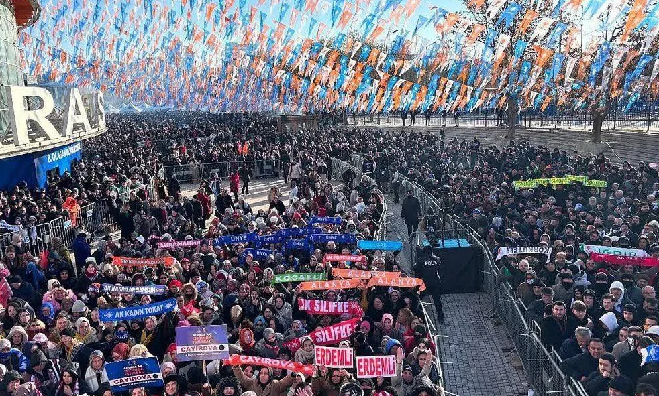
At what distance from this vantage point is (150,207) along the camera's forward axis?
1685 centimetres

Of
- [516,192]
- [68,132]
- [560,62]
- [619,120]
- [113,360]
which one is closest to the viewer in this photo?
[113,360]

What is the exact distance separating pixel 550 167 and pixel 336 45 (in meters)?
29.0

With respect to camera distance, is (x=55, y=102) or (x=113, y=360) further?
(x=55, y=102)

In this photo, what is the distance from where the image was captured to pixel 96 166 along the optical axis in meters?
26.3

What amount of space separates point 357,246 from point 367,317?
4100mm

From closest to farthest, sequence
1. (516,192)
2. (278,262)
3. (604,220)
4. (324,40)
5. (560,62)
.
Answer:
(278,262)
(604,220)
(516,192)
(560,62)
(324,40)

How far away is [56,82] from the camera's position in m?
69.5

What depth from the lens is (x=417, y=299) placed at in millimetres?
9791

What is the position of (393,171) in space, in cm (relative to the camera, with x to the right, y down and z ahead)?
(242, -99, 2416)

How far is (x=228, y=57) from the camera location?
51.4 m

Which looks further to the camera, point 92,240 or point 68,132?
point 68,132

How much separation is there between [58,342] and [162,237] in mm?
5026

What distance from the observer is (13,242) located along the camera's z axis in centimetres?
1352

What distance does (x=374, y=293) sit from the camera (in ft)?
32.1

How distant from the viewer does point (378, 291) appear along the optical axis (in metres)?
9.84

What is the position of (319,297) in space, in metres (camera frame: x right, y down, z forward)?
(-0.17, 1.58, 10.16)

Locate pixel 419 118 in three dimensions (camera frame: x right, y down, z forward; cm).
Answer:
(884, -775, 6266)

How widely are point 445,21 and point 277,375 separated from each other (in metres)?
14.6

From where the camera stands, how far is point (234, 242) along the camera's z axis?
1304 cm

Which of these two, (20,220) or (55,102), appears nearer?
(20,220)

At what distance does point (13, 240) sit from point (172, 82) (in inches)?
2002

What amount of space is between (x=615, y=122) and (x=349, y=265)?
32666 millimetres
